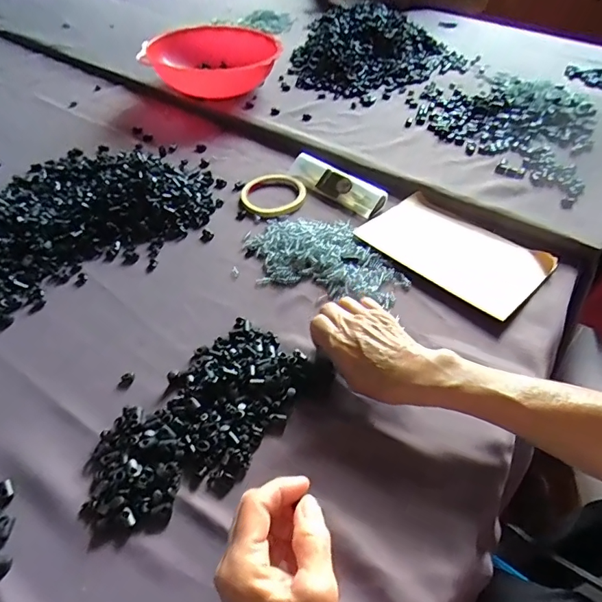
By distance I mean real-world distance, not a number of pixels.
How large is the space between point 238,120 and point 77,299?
1.512 feet

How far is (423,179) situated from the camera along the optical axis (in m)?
0.664

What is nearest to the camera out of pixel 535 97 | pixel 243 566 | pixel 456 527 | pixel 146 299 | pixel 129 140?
pixel 243 566

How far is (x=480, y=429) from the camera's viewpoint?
1.259ft

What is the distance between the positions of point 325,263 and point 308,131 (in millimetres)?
343

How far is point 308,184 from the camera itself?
66.0cm

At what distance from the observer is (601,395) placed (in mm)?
347

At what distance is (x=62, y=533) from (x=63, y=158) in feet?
1.881

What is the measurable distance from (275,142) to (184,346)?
1.512ft

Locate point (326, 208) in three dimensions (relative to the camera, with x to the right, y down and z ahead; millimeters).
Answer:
(35, -129, 624)

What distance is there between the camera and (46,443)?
0.371 meters

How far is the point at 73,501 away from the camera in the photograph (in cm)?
34.0

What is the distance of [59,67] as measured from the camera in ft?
3.260

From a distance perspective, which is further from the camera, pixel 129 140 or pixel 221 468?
pixel 129 140

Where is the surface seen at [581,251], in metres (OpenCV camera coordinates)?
(0.349, -0.062, 0.552)

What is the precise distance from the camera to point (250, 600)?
232 mm

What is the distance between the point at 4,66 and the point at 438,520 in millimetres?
1242

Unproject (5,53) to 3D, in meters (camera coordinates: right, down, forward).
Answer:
(-0.697, -0.584, 1.050)

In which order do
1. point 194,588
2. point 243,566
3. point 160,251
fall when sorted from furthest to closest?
point 160,251, point 194,588, point 243,566

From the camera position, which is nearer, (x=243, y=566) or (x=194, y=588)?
(x=243, y=566)

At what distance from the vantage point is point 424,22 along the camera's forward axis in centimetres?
115.2

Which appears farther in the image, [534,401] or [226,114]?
[226,114]

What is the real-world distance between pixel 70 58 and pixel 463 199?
0.944m
